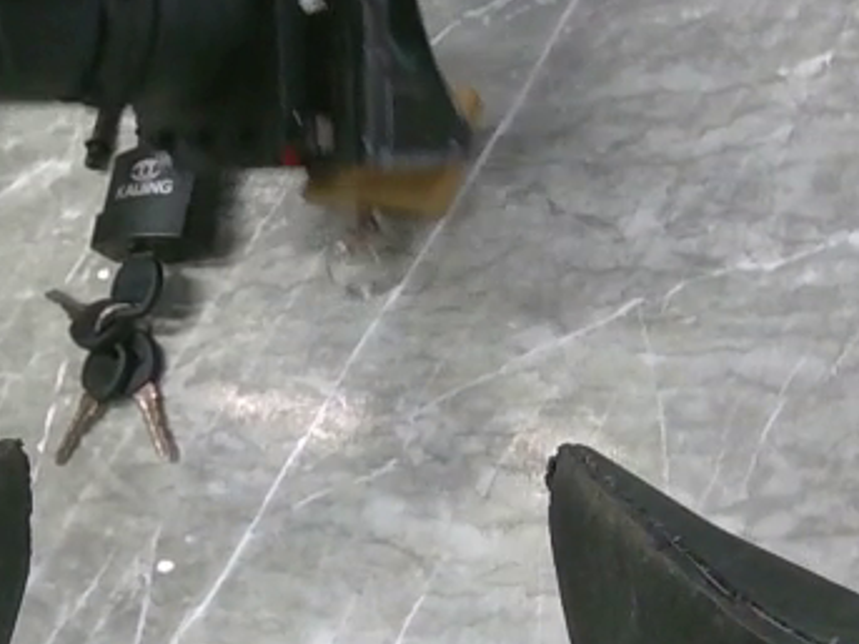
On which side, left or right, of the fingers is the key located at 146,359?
left

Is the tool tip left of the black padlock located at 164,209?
no

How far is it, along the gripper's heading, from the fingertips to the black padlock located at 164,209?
approximately 232 millimetres

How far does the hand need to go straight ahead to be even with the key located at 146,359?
approximately 189 millimetres

